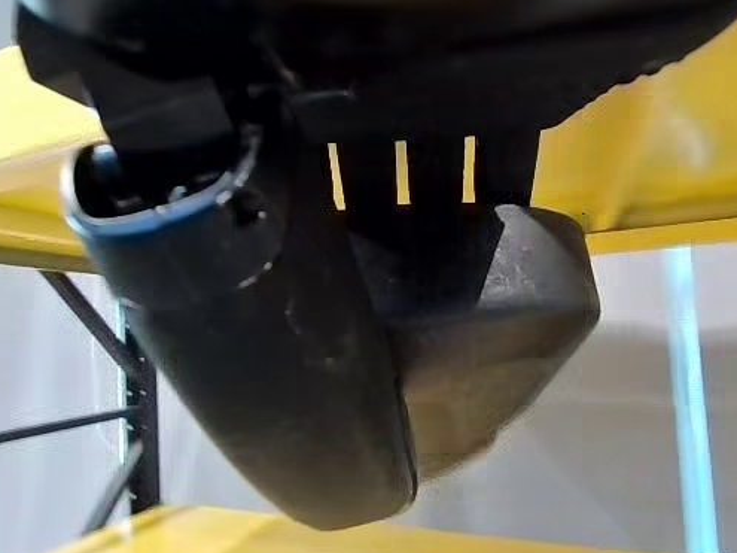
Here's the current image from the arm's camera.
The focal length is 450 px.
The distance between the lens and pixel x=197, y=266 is 0.06 m.
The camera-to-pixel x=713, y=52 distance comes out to 0.13 m.
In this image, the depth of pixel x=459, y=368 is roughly 0.09 m.
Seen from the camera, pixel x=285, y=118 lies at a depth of 0.06 m.
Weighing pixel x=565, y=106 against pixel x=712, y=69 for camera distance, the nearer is pixel x=565, y=106.
